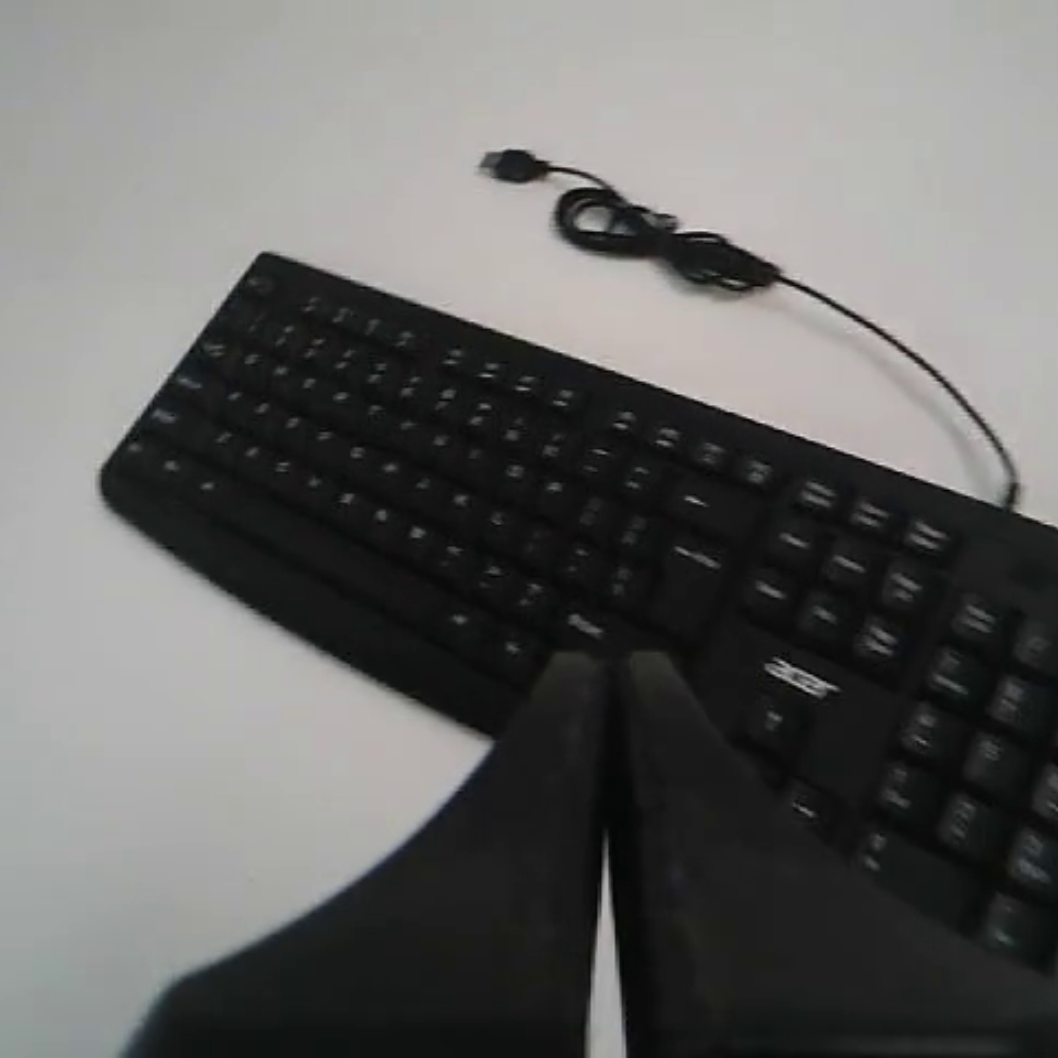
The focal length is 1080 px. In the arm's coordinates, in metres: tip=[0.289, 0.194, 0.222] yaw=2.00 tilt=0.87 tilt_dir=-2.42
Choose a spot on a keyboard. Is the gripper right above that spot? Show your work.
Keyboard: pixel (986, 699)
Going straight down, the gripper lands at: (840, 950)
Gap right in the image ~ 0.050 m
Gap up in the image ~ 0.066 m
Image right, in the arm's axes = (cos(yaw), sin(yaw)) = (cos(2.00), sin(2.00)) = (-0.416, 0.909)
Image up, in the arm's axes = (-sin(yaw), cos(yaw)) = (-0.909, -0.416)
Move = gap right * image right + gap up * image up = 0.050 * (-0.416, 0.909) + 0.066 * (-0.909, -0.416) = (-0.081, 0.018) m
New position = tip + move = (0.289, 0.194) + (-0.081, 0.018) = (0.208, 0.212) m
Distance to move = sqrt((-0.081)**2 + 0.018**2) = 0.083 m
Lined up (within 0.02 m)? 0.083 >= 0.02, so no
